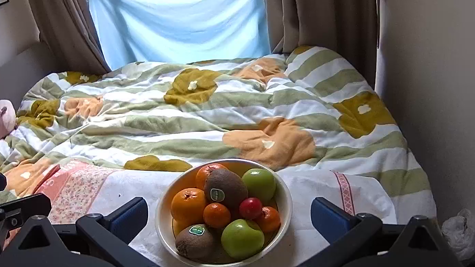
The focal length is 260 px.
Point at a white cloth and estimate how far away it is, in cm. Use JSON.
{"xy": [313, 185], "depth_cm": 40.1}
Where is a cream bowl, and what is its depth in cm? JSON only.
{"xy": [284, 192], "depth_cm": 36.3}
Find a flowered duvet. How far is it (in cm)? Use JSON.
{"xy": [217, 113], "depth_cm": 91.7}
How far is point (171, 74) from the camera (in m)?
1.194
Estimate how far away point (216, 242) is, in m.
0.316
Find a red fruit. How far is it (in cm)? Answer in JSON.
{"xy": [251, 208], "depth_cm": 32.3}
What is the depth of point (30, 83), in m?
1.236
